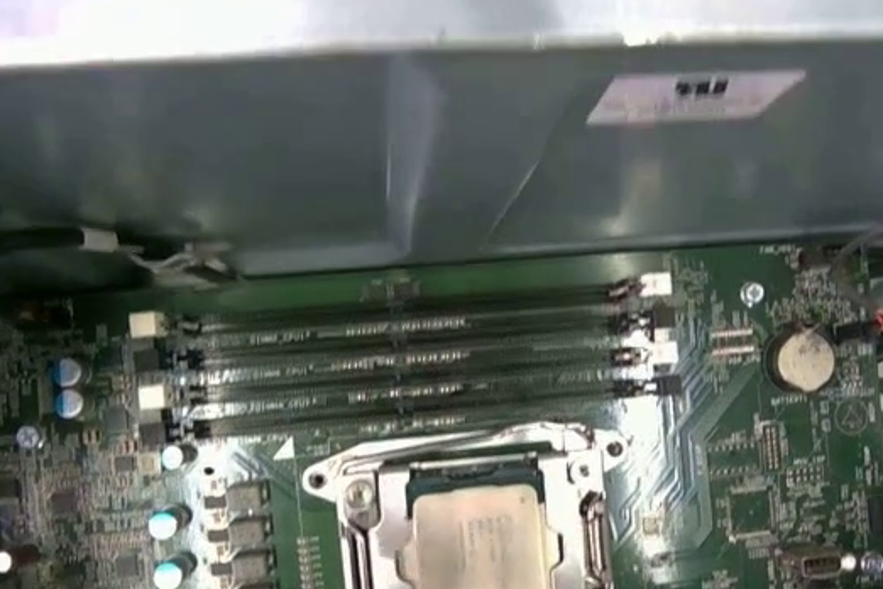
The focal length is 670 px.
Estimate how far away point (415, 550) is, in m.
0.203
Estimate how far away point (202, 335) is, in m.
0.199
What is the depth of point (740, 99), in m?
0.107
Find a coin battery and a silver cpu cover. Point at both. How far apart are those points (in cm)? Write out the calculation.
Coin battery: at (799, 357), depth ≈ 21.8 cm
Silver cpu cover: at (367, 557), depth ≈ 20.3 cm
Gap across the image ≈ 15.1 cm
Depth gap = 21.8 − 20.3 = 1.5 cm
Total distance = √(gap across the image² + depth gap²) = √(15.1² + 1.5²) = 15.2 cm
